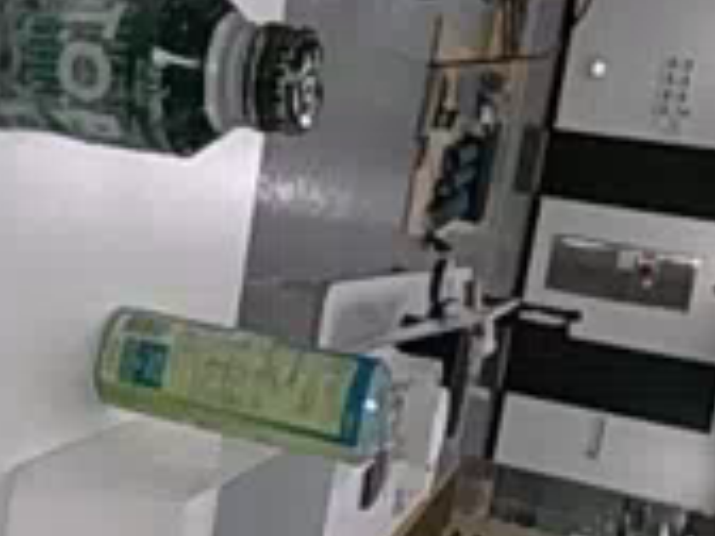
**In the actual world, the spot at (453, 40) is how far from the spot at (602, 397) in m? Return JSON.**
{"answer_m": 4.74}

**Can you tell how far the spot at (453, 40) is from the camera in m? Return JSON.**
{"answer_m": 4.96}

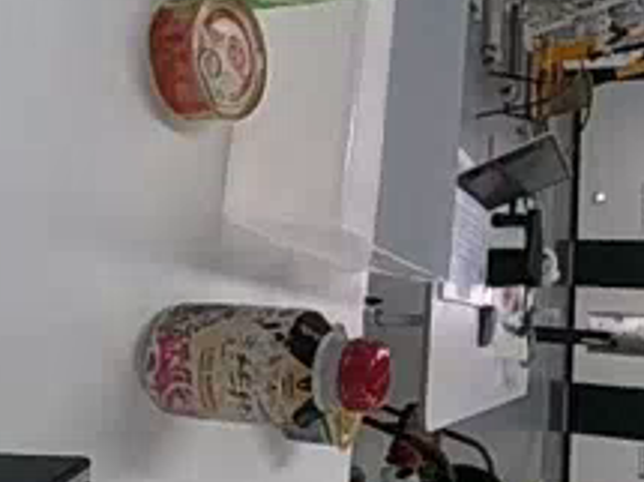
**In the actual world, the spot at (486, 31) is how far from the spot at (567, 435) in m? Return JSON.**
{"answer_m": 5.84}

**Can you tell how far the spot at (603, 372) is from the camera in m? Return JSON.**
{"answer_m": 7.99}

